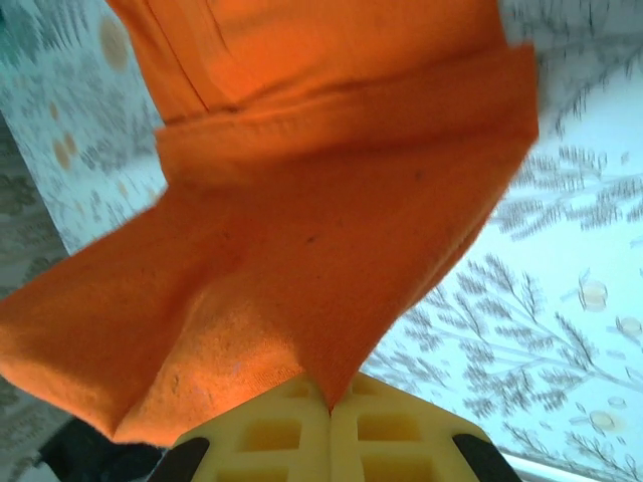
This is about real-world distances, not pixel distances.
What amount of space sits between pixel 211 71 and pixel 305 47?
2.94 inches

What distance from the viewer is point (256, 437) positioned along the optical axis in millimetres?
71

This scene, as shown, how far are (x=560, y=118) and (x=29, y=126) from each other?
59.1 centimetres

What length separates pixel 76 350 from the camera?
0.617 feet

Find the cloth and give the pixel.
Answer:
(322, 231)

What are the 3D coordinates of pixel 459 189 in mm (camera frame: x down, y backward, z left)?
(-19, -147, -51)

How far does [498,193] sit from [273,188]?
0.415 ft

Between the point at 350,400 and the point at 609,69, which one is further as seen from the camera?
the point at 609,69

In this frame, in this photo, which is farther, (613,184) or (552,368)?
(552,368)

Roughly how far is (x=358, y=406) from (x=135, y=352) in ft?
0.498

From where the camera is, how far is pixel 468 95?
0.161 metres

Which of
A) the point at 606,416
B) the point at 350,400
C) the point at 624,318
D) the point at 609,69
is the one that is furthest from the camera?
the point at 606,416

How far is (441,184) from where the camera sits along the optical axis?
15.4 cm

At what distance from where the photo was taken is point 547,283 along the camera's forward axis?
0.585ft

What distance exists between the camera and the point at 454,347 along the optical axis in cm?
22.3

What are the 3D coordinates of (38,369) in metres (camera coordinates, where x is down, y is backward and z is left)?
(0.061, -0.185, 0.136)

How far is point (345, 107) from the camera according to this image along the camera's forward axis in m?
0.197

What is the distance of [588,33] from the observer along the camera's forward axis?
13.7 centimetres
